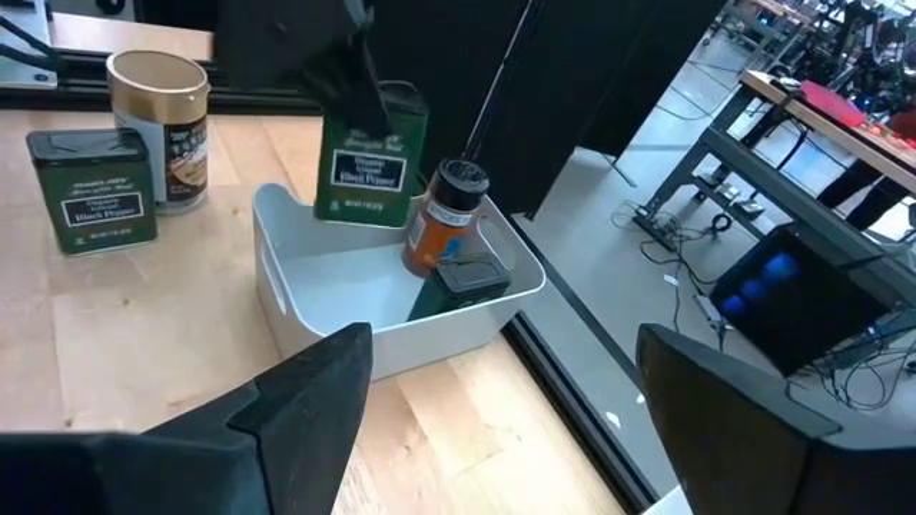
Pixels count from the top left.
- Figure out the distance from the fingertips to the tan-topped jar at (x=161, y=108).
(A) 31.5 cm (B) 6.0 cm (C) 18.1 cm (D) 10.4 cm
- (A)
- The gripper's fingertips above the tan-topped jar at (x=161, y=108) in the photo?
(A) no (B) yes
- (A)
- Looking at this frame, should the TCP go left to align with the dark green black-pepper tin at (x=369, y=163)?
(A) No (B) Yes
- (B)
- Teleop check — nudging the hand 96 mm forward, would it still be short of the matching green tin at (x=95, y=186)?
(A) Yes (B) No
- (A)
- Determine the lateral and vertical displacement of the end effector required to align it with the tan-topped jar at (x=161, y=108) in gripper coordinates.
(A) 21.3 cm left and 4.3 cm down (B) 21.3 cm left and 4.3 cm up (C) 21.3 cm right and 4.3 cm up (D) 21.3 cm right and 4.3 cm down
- (B)
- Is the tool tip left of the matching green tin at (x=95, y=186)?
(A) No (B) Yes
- (A)
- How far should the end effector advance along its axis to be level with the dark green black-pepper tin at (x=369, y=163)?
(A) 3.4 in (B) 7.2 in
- (B)
